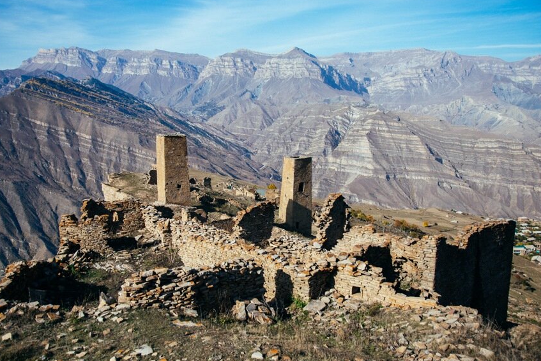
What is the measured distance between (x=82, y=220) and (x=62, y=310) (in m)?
7.93

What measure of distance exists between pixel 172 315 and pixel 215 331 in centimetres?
110

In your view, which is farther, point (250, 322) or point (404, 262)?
point (404, 262)

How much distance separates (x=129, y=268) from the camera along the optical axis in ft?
40.5

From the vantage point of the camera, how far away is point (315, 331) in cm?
783

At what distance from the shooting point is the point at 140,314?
7766 millimetres

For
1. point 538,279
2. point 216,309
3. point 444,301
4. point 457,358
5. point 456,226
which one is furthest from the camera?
point 456,226

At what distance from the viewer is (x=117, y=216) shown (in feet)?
53.0

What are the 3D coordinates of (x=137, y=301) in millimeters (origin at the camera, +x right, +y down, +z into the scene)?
(-2683, 2430, 8072)

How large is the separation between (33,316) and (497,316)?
1491 cm

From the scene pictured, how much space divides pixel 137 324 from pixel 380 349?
14.2 ft

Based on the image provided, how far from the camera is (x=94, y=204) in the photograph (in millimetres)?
17919

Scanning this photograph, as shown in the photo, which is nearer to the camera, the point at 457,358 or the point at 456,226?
the point at 457,358

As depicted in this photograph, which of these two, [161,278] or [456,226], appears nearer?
[161,278]

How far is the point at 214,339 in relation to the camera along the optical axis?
6.91 m

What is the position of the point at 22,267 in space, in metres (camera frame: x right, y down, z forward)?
(-6.08, 2.13, 9.81)

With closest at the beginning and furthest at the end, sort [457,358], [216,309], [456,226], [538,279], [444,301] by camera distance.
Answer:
[457,358] < [216,309] < [444,301] < [538,279] < [456,226]

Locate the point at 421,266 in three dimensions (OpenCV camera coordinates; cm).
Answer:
(415, 235, 1110)

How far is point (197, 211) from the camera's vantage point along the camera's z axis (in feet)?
77.1

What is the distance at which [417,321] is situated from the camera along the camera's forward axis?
7.51 metres

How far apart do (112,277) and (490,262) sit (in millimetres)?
12496

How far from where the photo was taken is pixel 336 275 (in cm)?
939

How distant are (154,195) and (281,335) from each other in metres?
28.5
